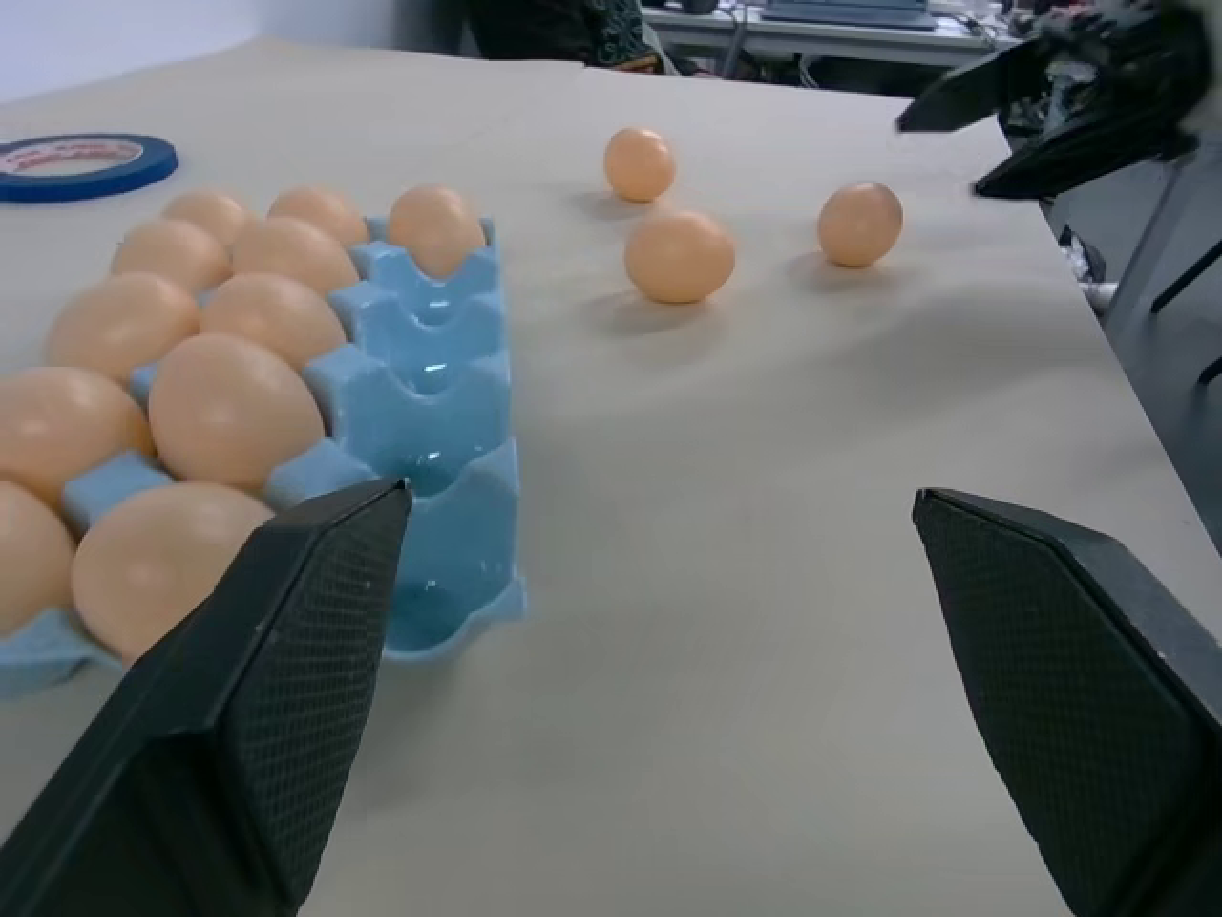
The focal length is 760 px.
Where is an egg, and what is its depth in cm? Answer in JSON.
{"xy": [159, 553], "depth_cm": 14.5}
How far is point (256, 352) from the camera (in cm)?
18.5
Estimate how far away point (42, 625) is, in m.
0.145
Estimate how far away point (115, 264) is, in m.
0.243
